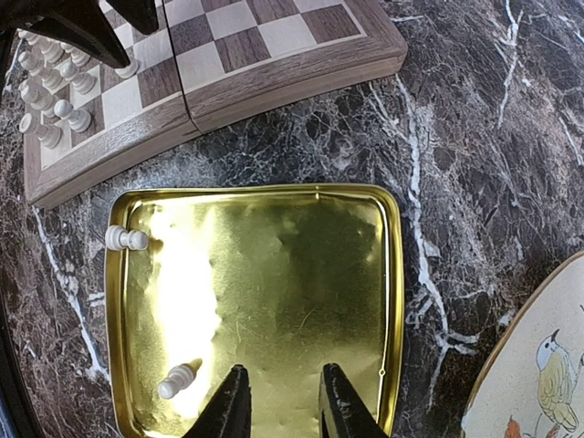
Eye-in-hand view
sensor-to-gold tray at (301, 274) distance (m) ... 0.175
closer: the point at (243, 379) or the point at (225, 272) ... point at (243, 379)
depth reading for the point at (417, 328) (m) ... 0.167
the point at (180, 53) to the point at (516, 203) dist (m) ... 0.246
the point at (372, 45) depth from viewpoint (m) ... 0.169
